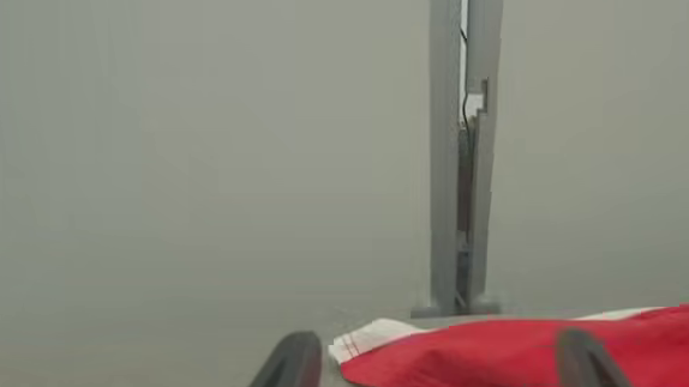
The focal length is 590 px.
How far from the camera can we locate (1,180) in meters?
0.682

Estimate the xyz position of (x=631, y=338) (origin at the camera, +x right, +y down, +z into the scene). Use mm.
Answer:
(148, 73, 280)

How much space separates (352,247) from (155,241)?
21.5cm

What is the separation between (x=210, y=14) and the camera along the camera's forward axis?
62.3 cm

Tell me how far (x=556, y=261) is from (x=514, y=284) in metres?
0.059

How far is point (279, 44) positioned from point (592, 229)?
1.312ft

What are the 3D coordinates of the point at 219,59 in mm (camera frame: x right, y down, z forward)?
(-118, -127, 634)

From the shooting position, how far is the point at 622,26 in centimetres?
60.5

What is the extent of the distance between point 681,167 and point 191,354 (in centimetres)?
56.2

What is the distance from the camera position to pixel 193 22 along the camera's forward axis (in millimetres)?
626

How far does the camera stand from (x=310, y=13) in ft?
2.025

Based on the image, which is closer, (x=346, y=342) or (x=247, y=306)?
(x=346, y=342)

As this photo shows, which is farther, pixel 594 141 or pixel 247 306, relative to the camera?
pixel 247 306

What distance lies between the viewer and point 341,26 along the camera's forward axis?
0.620 meters

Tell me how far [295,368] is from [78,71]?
24.50 inches

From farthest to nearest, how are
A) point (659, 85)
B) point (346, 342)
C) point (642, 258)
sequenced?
point (642, 258) → point (659, 85) → point (346, 342)

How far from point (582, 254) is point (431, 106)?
25.8 centimetres

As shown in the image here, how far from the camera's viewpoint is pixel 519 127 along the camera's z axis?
645mm

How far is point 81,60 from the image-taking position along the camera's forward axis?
643mm

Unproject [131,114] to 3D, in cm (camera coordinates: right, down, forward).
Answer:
(-20.8, -7.5, 65.5)

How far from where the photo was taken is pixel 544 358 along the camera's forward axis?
274 mm

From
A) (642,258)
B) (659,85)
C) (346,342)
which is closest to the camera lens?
(346,342)

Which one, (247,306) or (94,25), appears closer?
(94,25)
